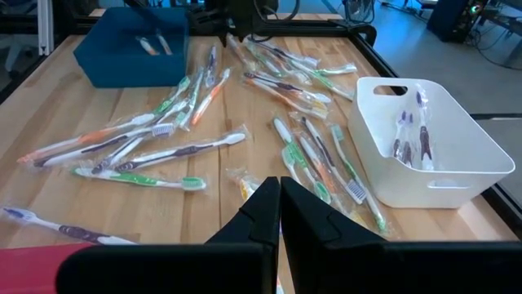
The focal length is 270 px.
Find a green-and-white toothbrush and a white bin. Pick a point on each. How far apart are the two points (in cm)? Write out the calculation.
Green-and-white toothbrush: pixel (191, 183), depth ≈ 33.8 cm
White bin: pixel (475, 162), depth ≈ 32.6 cm
Difference in the image plane ≈ 35.7 cm
Depth difference = 33.8 - 32.6 = 1.2 cm
Total distance = √(difference in the image plane² + depth difference²) = √(35.7² + 1.2²) = 35.7 cm
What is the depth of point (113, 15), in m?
0.616
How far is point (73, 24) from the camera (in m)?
0.645
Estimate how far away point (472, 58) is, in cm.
260.9
